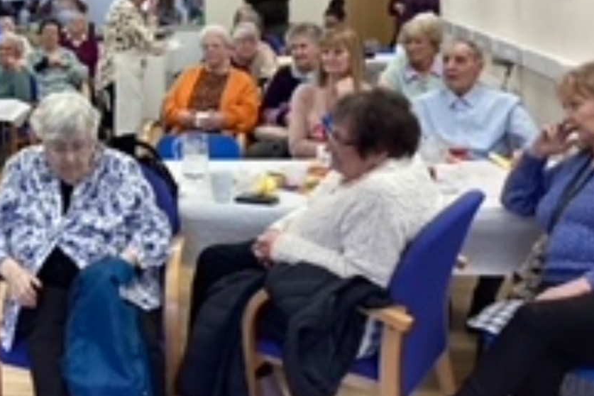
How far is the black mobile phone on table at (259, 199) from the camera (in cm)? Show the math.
Opposite edges: (235, 197), (279, 201)
True size ≈ 13.4 cm
Apparent size = √((279 - 235)² + (201 - 197)²) = 44 px
Focal length ≈ 910 px
Distance from the camera = focal length · true size / apparent size = 910 · 13.4 / 44 = 277.1 cm
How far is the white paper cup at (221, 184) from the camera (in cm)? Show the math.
Opposite edges: (221, 169), (221, 202)
True size ≈ 10.3 cm
Apparent size = 202 - 169 = 33 px
Distance from the camera = focal length · true size / apparent size = 910 · 10.3 / 33 = 284.0 cm
